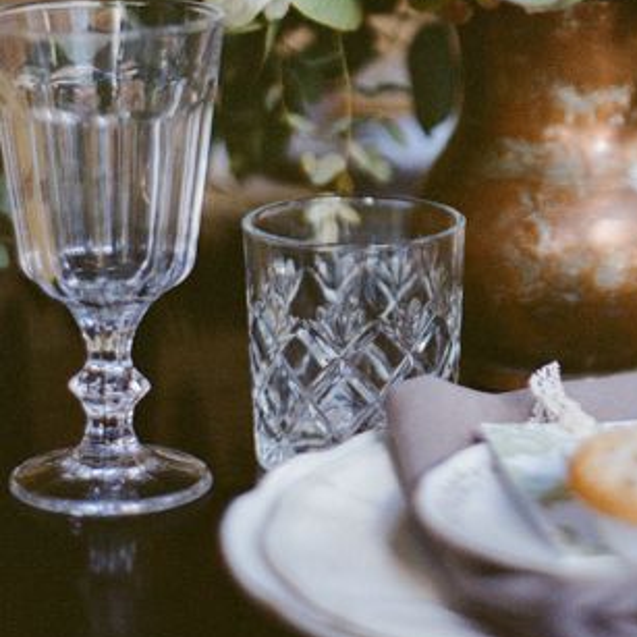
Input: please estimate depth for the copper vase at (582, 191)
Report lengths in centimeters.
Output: Its depth is about 114.1cm.
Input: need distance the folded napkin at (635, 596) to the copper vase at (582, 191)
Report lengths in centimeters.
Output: Approximately 31.1cm.
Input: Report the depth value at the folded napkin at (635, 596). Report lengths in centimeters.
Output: 84.6cm or so.
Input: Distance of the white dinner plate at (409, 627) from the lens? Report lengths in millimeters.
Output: 852mm.
